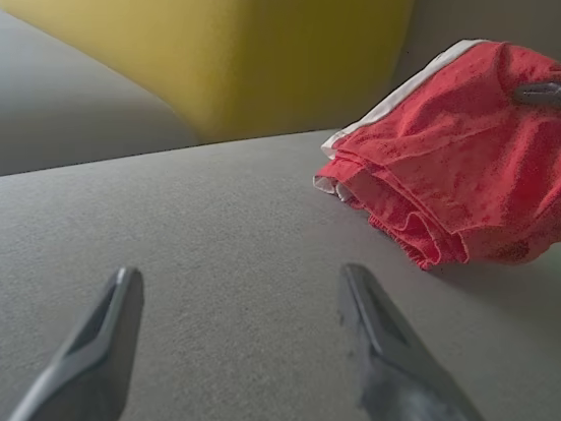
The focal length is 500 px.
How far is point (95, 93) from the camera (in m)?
0.673
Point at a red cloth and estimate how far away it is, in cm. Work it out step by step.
Pixel: (479, 172)
Endpoints: (429, 78), (547, 247)
Span in the image = √((547 - 429)² + (247 - 78)²) = 206 px
Real span ≈ 13.0 cm
Depth = focal length · real span / span in the image = 500 · 13.0 / 206 = 31.6 cm
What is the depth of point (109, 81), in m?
0.737
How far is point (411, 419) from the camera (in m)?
0.067
